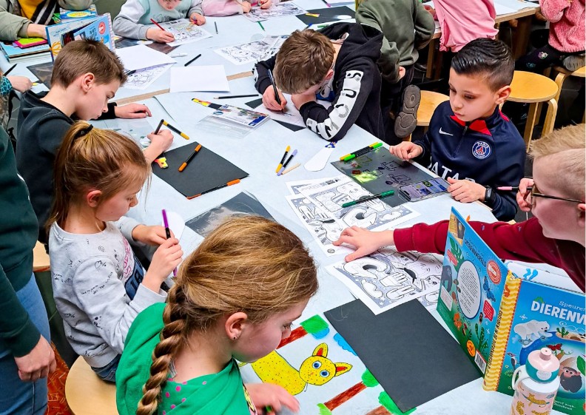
Operator: What's the z-distance of the eyeglasses from the camera? (Unit: cm) Roughly is fine. Answer in a sentence.
Robot: Relative to the camera, the eyeglasses sits at a depth of 143 cm.
Operator: Determine the distance from the coloring page seen at x=359, y=210 to the picture book seen at x=510, y=316. (Unit: cm) Roughly is fine. Answer in a sentence.
Robot: The straight-line distance between the coloring page seen at x=359, y=210 and the picture book seen at x=510, y=316 is 57 cm.
